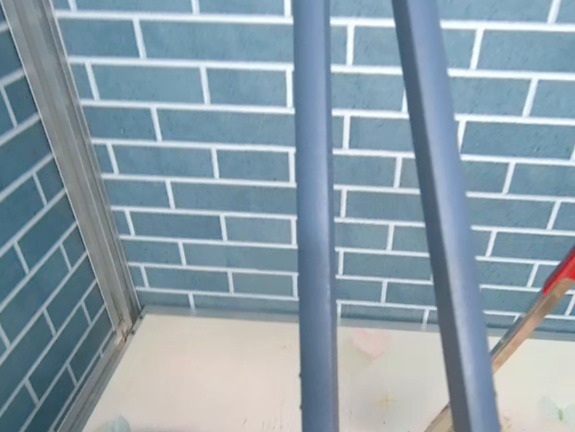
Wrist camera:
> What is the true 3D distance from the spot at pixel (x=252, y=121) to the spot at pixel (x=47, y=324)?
It's about 12.6 inches.
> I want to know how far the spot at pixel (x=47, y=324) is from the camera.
21.3 inches or so.
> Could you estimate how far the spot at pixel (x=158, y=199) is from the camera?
24.0 inches, roughly.
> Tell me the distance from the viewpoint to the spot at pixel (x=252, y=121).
21.3 inches, roughly.
